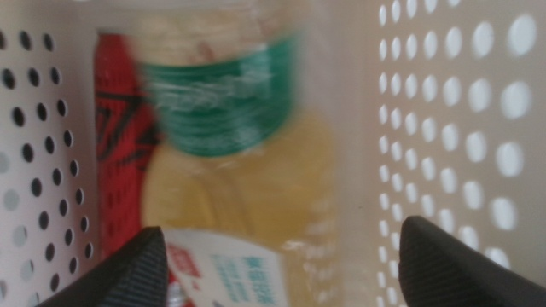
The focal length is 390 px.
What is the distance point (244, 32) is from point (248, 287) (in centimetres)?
12.0

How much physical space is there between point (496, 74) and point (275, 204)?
0.358 feet

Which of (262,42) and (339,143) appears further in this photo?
(339,143)

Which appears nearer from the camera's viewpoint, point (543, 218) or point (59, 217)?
point (543, 218)

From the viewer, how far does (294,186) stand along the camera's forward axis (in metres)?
0.19

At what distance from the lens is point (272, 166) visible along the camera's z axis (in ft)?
0.63

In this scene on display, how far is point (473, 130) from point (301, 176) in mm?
81

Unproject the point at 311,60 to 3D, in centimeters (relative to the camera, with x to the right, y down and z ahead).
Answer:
(2.1, -5.1, 21.2)

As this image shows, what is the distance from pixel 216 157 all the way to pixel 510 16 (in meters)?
0.13

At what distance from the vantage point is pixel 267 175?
7.45 inches

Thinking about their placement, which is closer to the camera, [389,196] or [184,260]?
[184,260]

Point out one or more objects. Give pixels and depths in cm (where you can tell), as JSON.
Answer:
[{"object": "tea bottle", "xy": [247, 162], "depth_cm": 18.8}, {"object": "red can", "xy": [119, 146]}, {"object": "holey walls", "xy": [451, 128], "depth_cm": 15.4}]

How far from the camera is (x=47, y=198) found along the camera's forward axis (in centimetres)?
16.4

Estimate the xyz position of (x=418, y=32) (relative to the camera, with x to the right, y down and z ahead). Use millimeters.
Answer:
(64, -53, 170)

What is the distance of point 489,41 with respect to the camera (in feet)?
0.42

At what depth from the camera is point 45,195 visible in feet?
0.54

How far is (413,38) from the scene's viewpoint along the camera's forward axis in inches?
6.87

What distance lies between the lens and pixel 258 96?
192 mm
